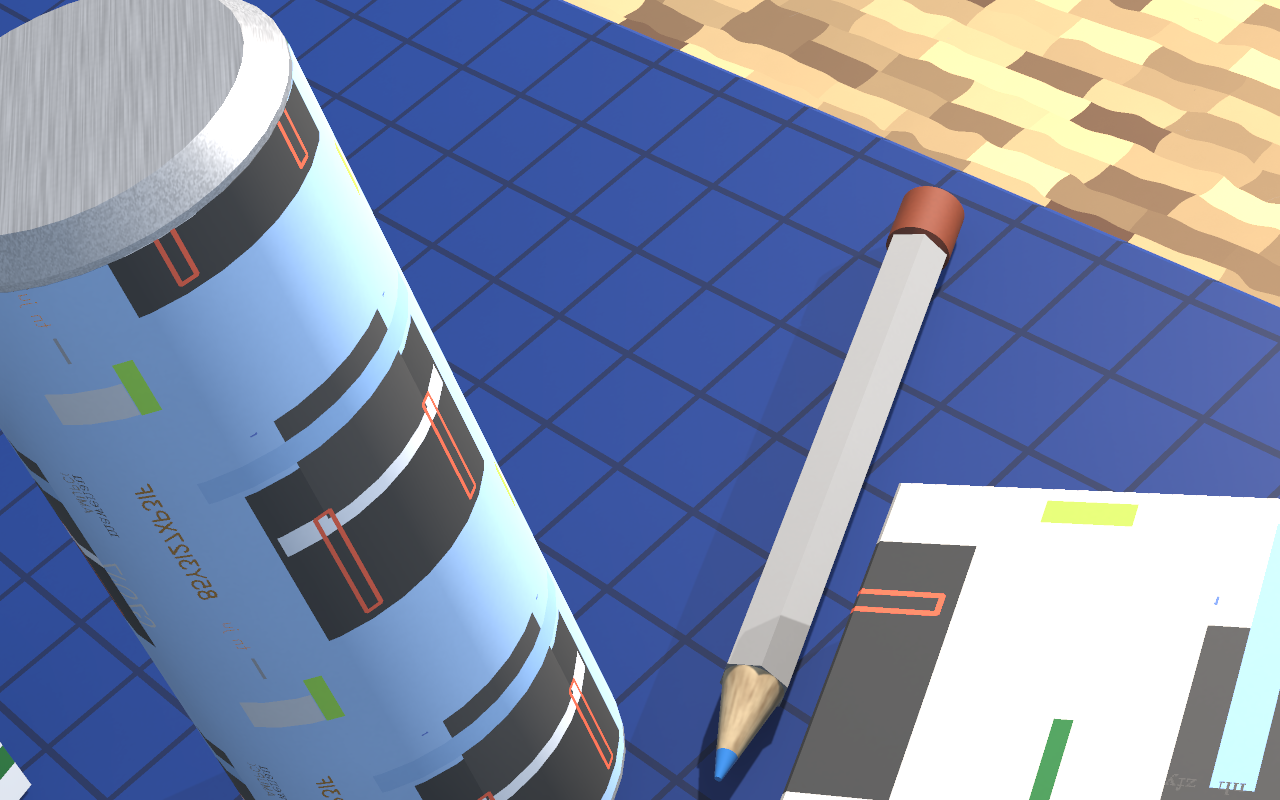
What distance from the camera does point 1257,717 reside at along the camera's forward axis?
1.153 feet

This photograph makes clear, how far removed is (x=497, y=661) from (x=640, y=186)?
156mm

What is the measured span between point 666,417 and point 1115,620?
11.3 centimetres

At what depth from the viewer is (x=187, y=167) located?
31.6 cm

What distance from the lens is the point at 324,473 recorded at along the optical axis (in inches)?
13.46

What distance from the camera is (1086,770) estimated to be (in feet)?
1.161

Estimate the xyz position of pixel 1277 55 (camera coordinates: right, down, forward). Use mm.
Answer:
(346, -187, 1534)

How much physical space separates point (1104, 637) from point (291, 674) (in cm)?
10.5

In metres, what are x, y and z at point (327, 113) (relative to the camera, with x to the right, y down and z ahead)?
(-0.062, -0.057, 0.560)

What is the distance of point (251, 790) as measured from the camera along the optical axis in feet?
1.261

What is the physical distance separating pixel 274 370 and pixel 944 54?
1.330 metres

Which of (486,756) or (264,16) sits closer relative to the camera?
(264,16)

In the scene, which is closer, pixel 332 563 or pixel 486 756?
pixel 332 563

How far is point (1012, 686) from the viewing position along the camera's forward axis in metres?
0.367

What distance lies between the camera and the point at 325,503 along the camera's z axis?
0.344 meters

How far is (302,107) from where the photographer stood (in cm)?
33.0

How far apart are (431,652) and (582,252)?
0.495ft

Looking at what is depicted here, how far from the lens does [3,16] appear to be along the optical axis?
62.8 cm

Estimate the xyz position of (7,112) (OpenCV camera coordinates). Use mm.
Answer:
(-75, -34, 334)

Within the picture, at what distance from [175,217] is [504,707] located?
9.4 cm

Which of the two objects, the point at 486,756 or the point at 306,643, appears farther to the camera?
the point at 486,756
